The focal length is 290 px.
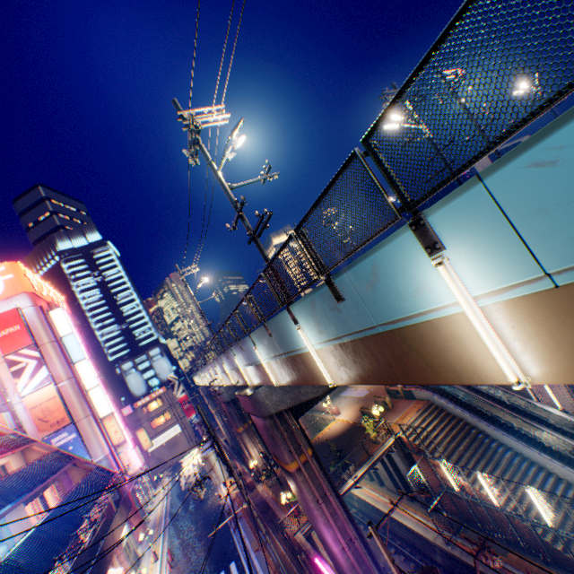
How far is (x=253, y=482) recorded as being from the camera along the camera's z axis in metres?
25.6

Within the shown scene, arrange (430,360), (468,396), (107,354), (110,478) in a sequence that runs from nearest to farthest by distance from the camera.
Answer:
(430,360) < (468,396) < (110,478) < (107,354)

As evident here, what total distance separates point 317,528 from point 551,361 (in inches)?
703

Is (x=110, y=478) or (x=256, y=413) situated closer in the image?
(x=256, y=413)

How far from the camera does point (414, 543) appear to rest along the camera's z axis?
68.9 ft

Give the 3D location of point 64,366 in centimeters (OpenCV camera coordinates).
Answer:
(-2412, 859, 3106)

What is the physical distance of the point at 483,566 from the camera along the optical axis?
16.3m

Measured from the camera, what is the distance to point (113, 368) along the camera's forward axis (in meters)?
77.4

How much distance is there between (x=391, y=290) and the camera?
4762mm

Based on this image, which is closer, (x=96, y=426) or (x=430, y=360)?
(x=430, y=360)

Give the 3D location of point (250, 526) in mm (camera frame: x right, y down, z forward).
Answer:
(-2640, 17437, 20859)

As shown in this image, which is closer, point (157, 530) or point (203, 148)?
point (203, 148)

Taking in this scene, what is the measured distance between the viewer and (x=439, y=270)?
3.77 meters

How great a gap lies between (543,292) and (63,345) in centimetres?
4081

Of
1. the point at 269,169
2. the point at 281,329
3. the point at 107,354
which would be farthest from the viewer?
the point at 107,354

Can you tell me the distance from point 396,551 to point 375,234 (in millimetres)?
27424

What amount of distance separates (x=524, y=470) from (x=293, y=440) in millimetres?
14777

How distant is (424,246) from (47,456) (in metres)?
32.2

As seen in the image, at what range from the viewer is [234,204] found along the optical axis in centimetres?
979

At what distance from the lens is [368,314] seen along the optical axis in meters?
5.52

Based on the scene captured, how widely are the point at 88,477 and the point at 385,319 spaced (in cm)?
2919

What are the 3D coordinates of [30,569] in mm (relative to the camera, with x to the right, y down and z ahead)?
(-10922, 12070, 12242)

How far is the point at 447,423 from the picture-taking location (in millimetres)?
21281
